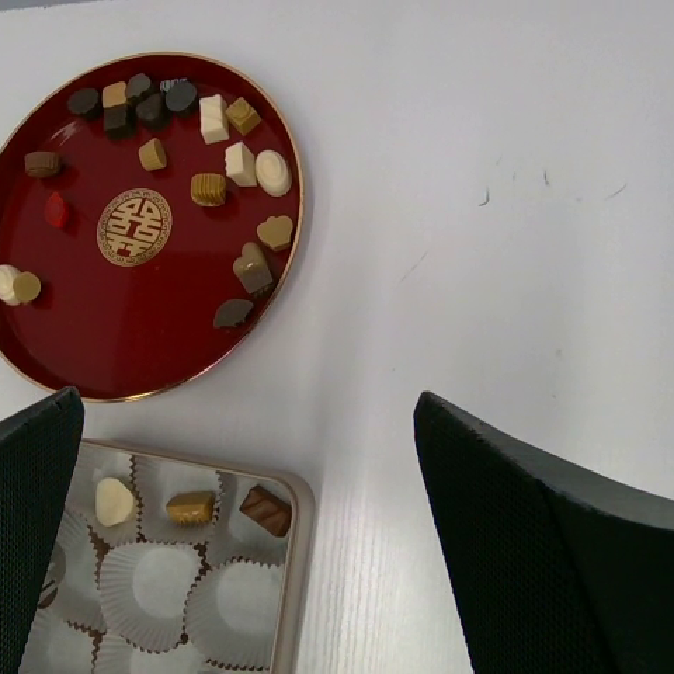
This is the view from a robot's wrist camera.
* **the red plate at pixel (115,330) depth:** 45 centimetres
* **finger-to-gold emblem gap:** 35 centimetres
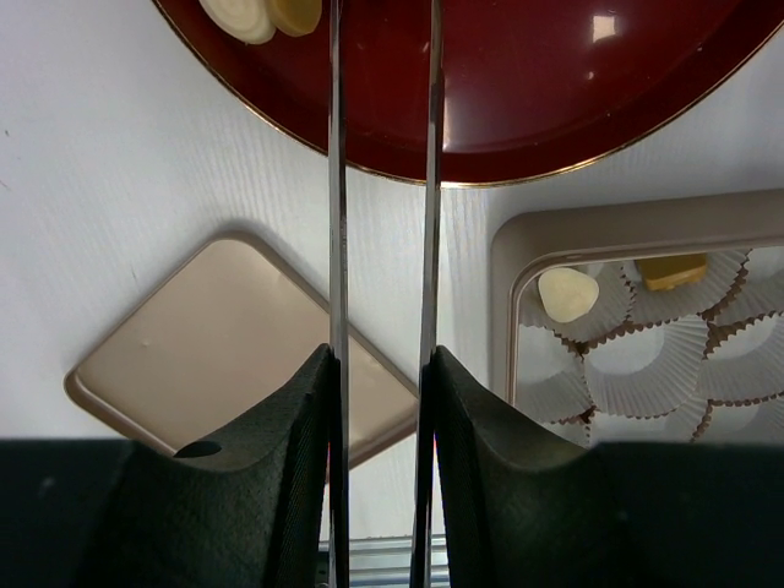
* **the red round plate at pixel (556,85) depth:** 23 centimetres
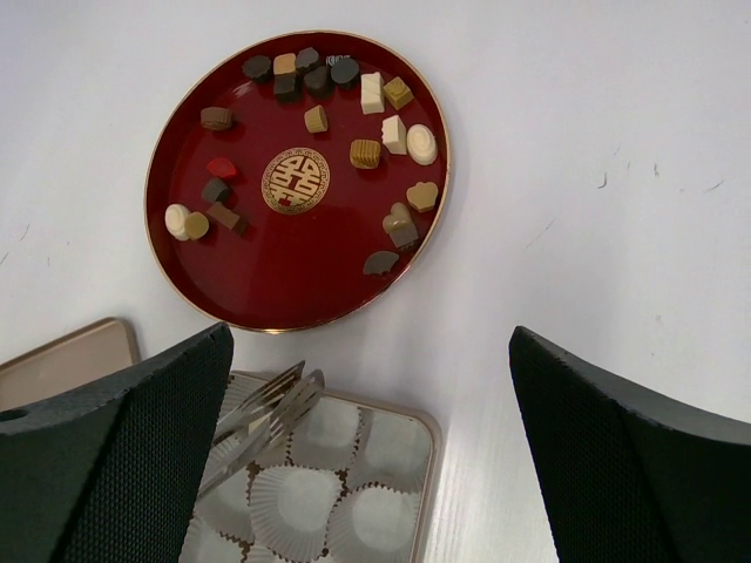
* **the red round plate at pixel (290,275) depth:** 42 centimetres
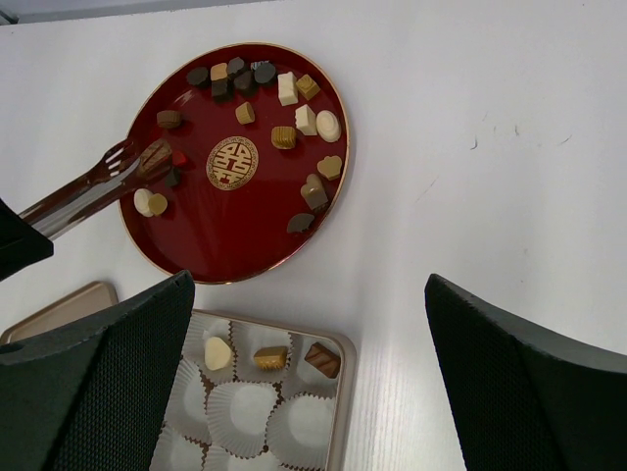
* **the red plate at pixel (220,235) depth:** 45 centimetres
